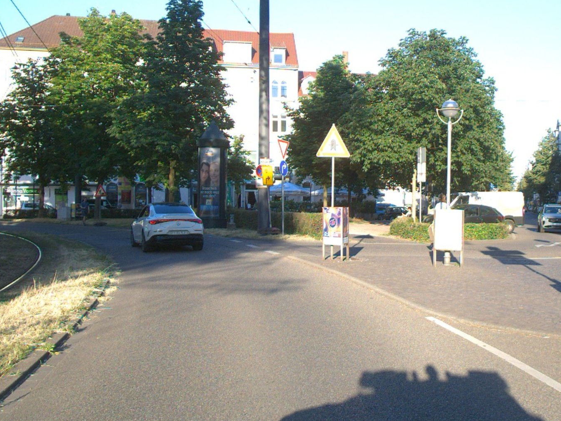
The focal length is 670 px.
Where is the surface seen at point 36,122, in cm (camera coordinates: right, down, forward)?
(-1862, -646, 5285)

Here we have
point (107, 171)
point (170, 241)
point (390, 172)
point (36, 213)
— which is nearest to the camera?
point (170, 241)

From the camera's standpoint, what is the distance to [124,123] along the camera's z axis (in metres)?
38.2

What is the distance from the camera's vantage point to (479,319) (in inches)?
330

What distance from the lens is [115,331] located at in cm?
848

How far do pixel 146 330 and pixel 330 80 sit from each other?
113 feet

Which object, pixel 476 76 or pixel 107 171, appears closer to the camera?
pixel 476 76

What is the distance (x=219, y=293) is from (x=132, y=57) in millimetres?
36472

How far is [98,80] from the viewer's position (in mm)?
42751

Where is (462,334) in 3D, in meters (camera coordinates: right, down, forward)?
(2.15, 1.39, 7.80)

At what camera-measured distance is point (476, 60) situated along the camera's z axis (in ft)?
132

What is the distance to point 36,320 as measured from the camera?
8.86 meters

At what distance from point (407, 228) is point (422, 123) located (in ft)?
31.1

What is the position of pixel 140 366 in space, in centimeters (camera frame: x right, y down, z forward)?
(-135, 144, 665)

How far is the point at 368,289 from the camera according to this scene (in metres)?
11.9

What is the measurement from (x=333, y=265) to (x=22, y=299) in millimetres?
6861

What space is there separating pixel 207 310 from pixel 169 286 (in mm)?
3112

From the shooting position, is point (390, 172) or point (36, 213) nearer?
point (390, 172)

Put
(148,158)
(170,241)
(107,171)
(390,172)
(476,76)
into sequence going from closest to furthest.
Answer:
(170,241) → (390,172) → (476,76) → (148,158) → (107,171)

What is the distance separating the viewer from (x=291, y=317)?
9036mm

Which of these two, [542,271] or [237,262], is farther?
[237,262]

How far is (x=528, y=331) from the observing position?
771 cm

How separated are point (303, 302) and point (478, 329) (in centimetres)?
333
